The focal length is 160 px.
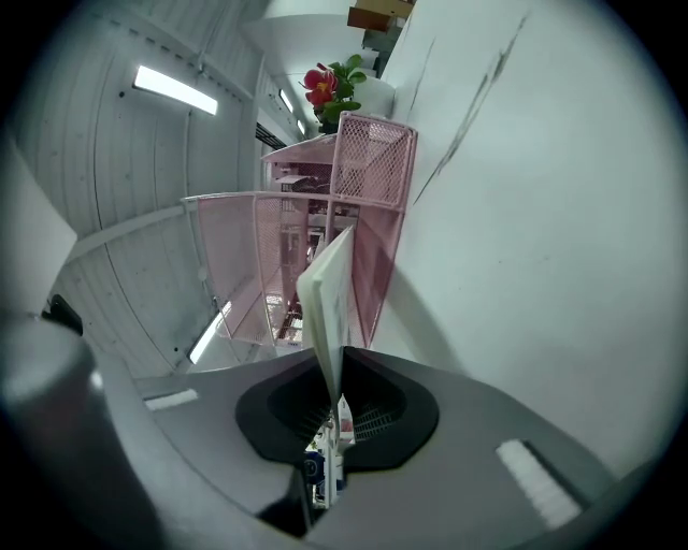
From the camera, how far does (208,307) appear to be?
231.3cm

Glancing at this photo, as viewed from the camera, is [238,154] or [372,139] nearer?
[372,139]

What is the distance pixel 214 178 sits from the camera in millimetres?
2082

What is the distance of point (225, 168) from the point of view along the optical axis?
227.3 centimetres

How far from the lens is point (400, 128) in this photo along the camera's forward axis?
0.428 feet

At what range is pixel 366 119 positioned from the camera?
5.05 inches

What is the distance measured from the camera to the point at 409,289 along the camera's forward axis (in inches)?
6.15

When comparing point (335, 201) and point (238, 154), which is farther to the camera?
point (238, 154)

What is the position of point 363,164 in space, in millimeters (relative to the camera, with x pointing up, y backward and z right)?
(107, -150, 20)

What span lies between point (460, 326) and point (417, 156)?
158 millimetres

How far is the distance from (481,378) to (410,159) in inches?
7.64

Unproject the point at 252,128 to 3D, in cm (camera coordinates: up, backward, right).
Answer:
(278.1, -235.8, -182.0)

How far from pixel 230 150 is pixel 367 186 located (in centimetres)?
365.3

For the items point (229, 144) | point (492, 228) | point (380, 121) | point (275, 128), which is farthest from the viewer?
point (275, 128)

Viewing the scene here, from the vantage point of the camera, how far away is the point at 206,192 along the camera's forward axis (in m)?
2.00

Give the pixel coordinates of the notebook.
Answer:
(331,300)

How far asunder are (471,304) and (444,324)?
0.03 meters

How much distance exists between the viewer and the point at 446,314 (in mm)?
96
